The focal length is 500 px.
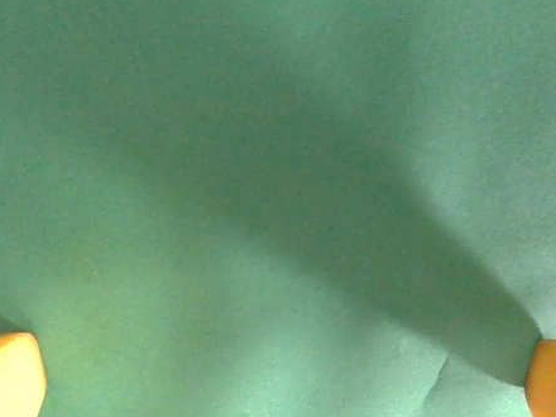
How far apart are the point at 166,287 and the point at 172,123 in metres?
0.030

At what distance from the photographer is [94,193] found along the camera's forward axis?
0.268ft

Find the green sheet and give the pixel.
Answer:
(291, 62)

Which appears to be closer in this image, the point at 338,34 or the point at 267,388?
the point at 338,34

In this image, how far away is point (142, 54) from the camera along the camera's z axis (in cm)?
7.2

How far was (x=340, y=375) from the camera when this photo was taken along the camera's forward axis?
96 millimetres

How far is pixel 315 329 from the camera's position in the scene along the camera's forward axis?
9.2 cm

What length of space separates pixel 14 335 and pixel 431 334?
0.075 metres

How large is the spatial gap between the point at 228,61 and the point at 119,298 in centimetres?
4.7

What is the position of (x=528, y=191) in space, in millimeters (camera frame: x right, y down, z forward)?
(40, -3, 79)

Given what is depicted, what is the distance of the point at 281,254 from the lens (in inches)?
3.35

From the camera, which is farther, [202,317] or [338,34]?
[202,317]

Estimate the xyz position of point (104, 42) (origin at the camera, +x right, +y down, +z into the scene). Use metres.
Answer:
(-0.025, -0.024, 0.071)

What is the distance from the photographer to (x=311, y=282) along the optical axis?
87 mm

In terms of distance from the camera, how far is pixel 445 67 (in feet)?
0.232

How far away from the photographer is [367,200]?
80 mm

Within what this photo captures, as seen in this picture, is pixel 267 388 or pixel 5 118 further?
pixel 267 388

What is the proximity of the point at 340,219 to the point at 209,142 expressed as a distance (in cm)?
2.5
